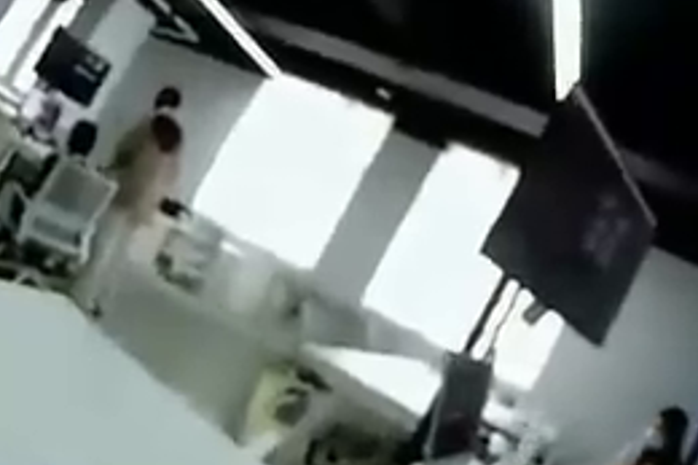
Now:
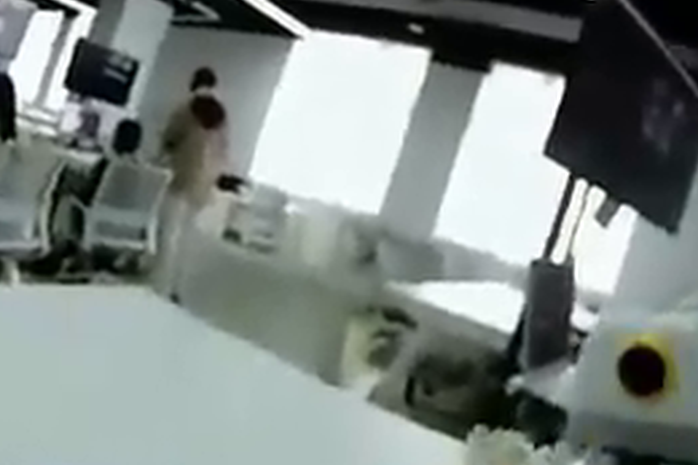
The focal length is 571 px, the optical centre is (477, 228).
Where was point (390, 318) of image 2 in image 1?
[303, 378]
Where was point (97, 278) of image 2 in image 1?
[25, 273]
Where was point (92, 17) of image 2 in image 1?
[78, 7]
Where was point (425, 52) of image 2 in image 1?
[388, 118]
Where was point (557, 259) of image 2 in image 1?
[477, 354]
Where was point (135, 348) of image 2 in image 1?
[47, 358]
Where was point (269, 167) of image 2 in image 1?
[212, 202]
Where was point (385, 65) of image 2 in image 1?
[346, 123]
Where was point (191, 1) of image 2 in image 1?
[175, 16]
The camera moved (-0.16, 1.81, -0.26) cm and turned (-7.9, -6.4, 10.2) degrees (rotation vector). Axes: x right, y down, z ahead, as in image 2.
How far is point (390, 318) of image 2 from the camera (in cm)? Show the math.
Same point in image 1: (303, 378)
Lens distortion: too large to triangulate
Depth ≈ 250.0 cm
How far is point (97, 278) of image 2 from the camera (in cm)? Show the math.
Same point in image 1: (25, 273)
Lens distortion: too large to triangulate
Depth ≈ 283.8 cm
